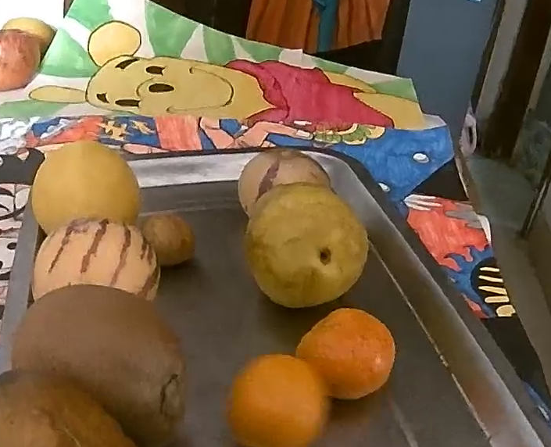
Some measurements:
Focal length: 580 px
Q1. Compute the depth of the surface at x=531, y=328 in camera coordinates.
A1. About 1.361 meters from the camera.

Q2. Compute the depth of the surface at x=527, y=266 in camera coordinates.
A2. About 1.621 meters from the camera.

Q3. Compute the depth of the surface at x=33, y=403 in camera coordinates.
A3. About 0.135 meters from the camera.

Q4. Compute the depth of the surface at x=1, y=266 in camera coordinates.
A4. About 0.276 meters from the camera.

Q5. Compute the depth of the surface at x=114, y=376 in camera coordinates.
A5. About 0.162 meters from the camera.

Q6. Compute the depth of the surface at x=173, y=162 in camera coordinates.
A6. About 0.367 meters from the camera.

